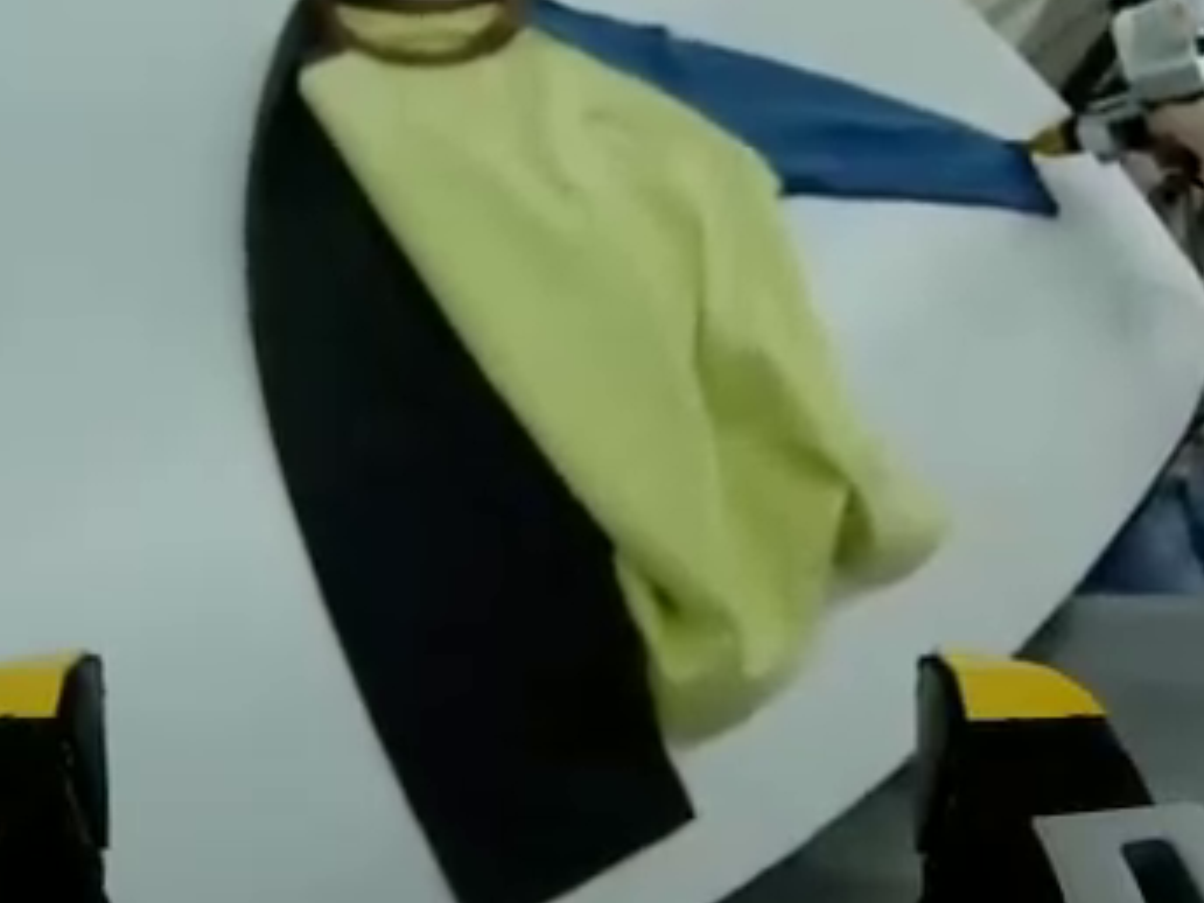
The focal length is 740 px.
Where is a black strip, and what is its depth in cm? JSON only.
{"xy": [488, 631], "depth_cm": 24.6}
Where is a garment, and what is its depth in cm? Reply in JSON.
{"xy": [596, 236], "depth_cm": 32.3}
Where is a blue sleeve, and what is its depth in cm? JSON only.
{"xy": [838, 138], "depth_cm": 43.8}
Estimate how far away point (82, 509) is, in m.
0.242
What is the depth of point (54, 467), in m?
0.248
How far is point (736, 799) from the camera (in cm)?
22.8
